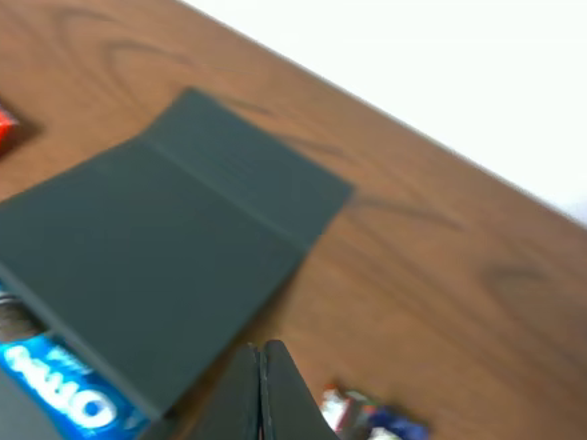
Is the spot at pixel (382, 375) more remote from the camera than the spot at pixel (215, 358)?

Yep

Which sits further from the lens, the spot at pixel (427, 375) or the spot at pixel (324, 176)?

The spot at pixel (324, 176)

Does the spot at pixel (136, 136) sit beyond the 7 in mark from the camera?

Yep

